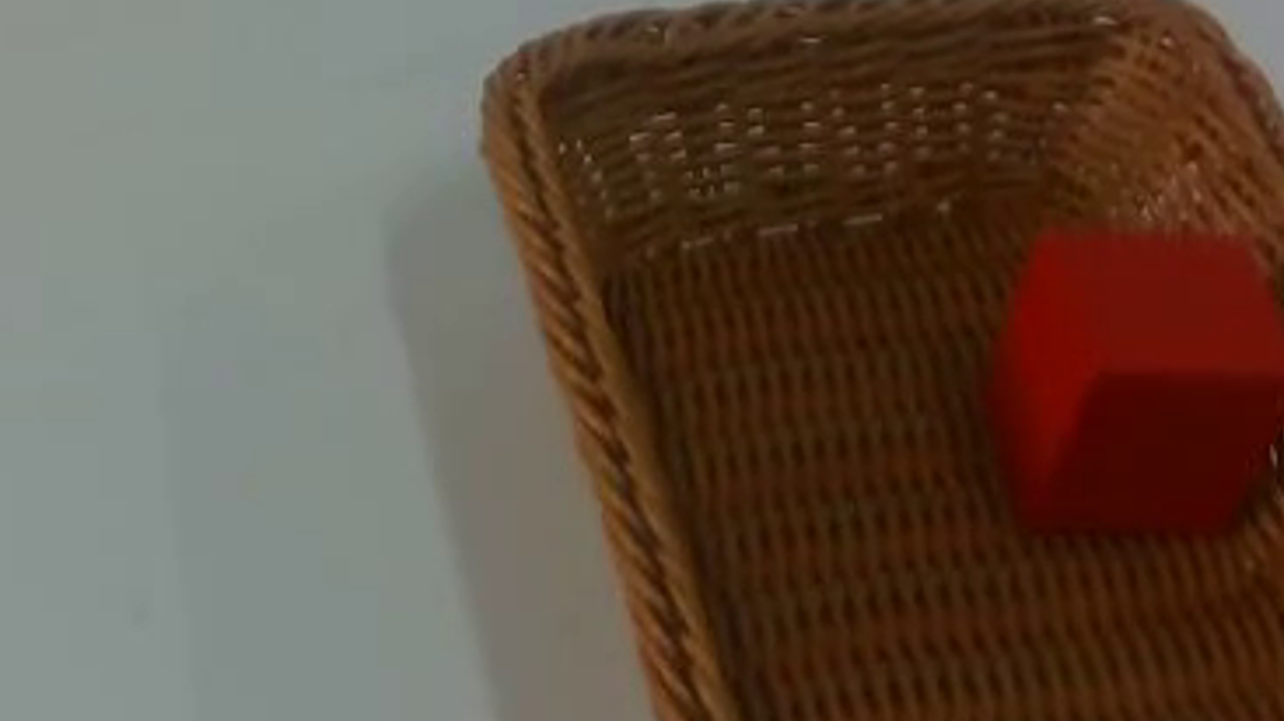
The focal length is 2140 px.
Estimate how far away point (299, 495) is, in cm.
54.3
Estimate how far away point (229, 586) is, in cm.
52.4
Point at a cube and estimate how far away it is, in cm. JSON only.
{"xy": [1149, 379], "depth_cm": 47.3}
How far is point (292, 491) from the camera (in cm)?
54.3
